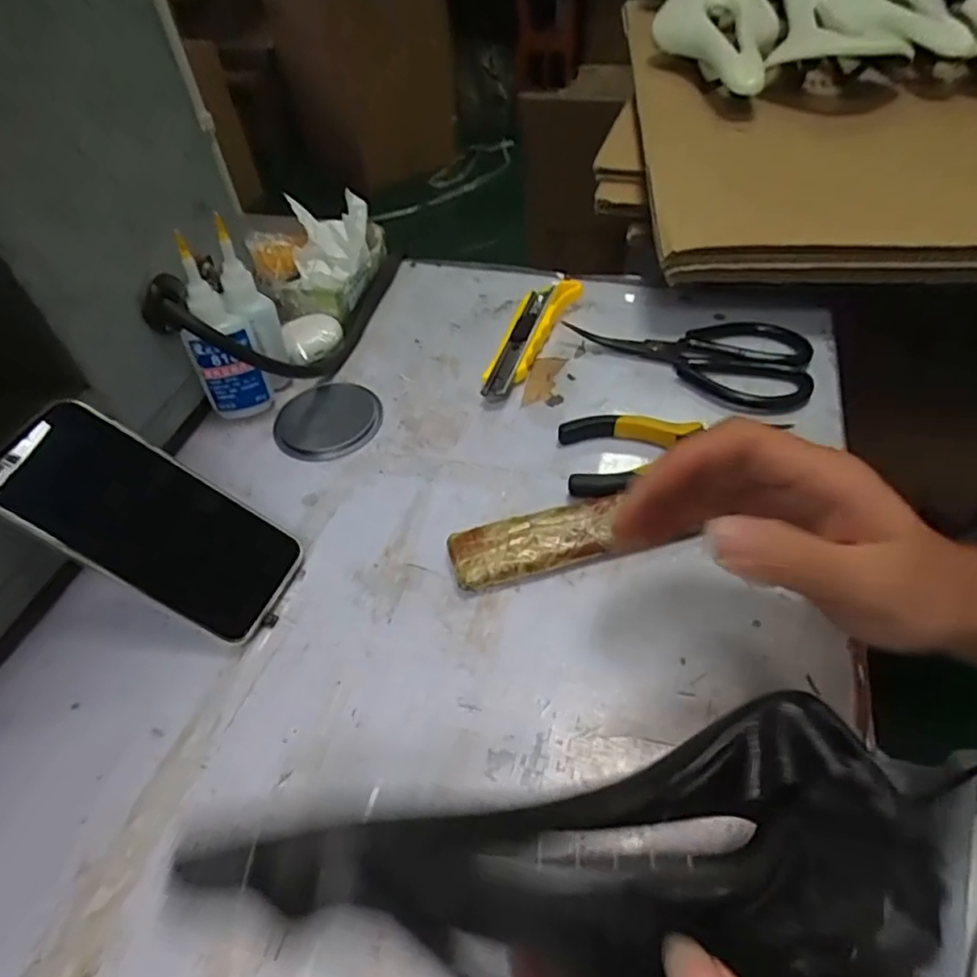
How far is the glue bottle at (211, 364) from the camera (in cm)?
44.6
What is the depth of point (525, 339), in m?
0.50
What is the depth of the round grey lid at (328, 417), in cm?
47.6
